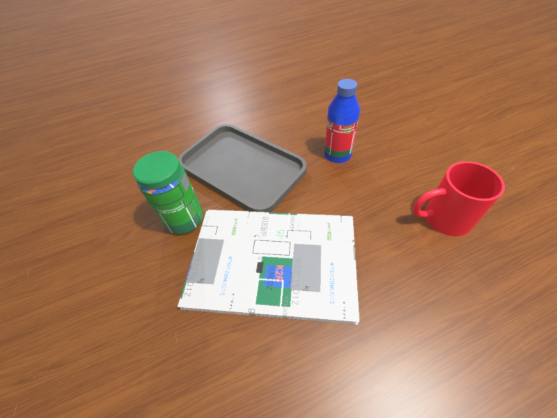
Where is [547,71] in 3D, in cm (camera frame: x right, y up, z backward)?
(64.9, 33.1, -70.4)

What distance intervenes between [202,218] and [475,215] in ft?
1.352

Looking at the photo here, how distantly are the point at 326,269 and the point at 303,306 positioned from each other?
6.2 centimetres

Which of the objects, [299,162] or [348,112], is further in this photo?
[299,162]

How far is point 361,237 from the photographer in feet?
1.507

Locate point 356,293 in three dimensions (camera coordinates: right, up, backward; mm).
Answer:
(105, -114, -394)

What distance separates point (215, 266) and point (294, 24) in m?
0.869

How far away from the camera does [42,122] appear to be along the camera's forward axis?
0.698 meters

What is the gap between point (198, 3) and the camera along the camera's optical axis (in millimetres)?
1104

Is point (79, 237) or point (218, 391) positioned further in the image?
point (79, 237)

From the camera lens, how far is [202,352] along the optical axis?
37.3 centimetres

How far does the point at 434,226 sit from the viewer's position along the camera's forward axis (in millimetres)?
460

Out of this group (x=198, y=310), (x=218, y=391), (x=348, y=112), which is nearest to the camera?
(x=218, y=391)

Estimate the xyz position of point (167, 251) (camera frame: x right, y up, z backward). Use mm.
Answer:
(-177, -68, -464)

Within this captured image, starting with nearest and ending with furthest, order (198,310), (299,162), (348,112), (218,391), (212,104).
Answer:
1. (218,391)
2. (198,310)
3. (348,112)
4. (299,162)
5. (212,104)

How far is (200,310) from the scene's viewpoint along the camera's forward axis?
15.91 inches

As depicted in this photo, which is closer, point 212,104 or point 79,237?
point 79,237

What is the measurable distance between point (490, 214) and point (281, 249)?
0.342m

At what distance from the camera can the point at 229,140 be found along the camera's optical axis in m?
0.614

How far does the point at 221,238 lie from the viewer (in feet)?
1.506

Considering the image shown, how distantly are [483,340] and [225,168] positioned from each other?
476mm

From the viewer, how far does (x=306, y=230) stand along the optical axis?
0.459m

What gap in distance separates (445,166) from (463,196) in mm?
176
